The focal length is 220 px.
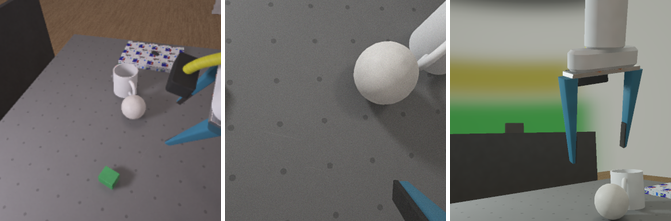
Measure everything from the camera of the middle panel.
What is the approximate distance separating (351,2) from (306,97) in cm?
14.7

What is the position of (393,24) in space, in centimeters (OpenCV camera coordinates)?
(7.8, -11.6, 30.4)

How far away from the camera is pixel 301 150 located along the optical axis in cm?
23.2

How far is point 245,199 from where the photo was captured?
207 mm

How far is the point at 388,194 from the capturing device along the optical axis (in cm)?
24.6

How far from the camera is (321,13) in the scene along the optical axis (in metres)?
0.279

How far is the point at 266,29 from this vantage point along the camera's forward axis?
254 mm

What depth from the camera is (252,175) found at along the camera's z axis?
214 mm

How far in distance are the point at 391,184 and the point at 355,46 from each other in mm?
171

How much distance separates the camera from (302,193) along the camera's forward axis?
0.222 m

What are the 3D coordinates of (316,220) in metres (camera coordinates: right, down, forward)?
(-0.019, 0.110, 0.220)

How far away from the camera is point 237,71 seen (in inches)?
9.19

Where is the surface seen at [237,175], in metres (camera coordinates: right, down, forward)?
(-0.097, 0.064, 0.210)

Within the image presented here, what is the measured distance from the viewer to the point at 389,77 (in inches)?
8.27

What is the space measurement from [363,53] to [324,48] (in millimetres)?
58
